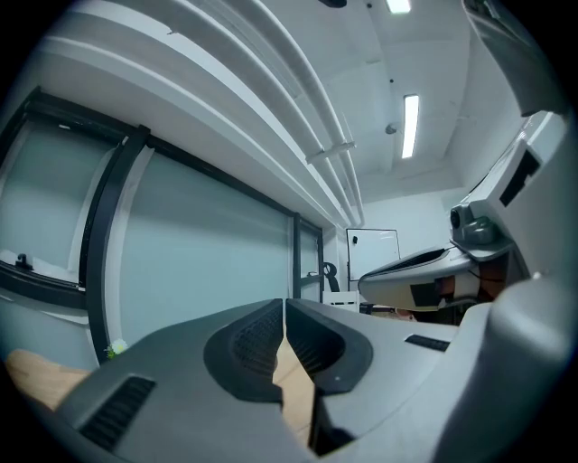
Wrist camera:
1. At what distance from the camera does the point at (178, 213) appear?
Close to 0.695 m.
2. Is it the case that the point at (387, 189) is closer to the camera than the point at (401, 243)?
no
3. Check which of the point at (258, 288) and the point at (188, 204) is farther from the camera.
That would be the point at (258, 288).
4. I want to know how far the point at (194, 195) is from the camera.
Roughly 0.791 m from the viewpoint.
5. What is the distance between the camera and the point at (181, 231)?
Its depth is about 0.707 m.
6. What distance is there between the point at (387, 189) and the point at (181, 231)?
That's roughly 3.867 m.
7. Let me check the distance from the point at (258, 288) to the point at (194, 195).
About 0.916 m, straight-line.
